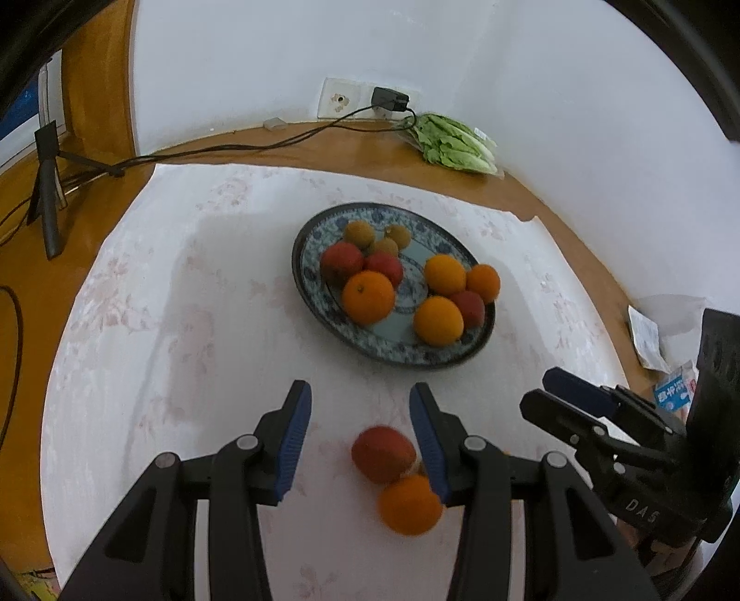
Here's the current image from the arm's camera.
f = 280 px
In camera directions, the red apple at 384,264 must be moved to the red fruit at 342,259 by 29 mm to the left, 1 mm up and 10 mm back.
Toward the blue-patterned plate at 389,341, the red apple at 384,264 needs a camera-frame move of 3 mm to the right, 55 mm down and 7 mm back.
